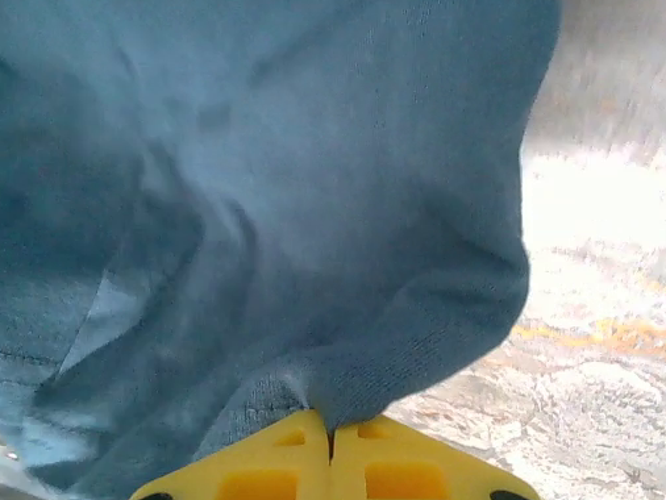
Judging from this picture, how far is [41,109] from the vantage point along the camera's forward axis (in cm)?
17.4

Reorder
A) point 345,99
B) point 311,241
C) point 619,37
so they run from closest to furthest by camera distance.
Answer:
point 619,37 < point 345,99 < point 311,241

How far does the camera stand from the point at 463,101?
5.12 inches

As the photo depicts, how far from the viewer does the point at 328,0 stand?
0.421ft

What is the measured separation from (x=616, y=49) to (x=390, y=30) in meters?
0.053

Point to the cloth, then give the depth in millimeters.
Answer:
(230, 149), 156 millimeters

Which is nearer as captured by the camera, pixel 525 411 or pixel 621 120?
pixel 621 120

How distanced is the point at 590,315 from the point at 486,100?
0.073 meters

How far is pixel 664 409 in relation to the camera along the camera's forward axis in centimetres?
16.1

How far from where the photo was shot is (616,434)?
17.2 cm

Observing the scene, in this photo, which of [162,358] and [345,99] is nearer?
[345,99]

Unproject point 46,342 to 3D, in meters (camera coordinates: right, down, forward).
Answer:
(-0.091, 0.029, 0.160)

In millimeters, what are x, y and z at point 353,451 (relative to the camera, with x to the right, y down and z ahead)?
(3, 29, 75)

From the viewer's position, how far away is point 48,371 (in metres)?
0.160

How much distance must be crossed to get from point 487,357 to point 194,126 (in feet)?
0.397

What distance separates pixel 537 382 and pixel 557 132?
85 mm

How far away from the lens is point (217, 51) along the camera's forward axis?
0.144 m

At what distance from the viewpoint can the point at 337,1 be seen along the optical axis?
0.128m
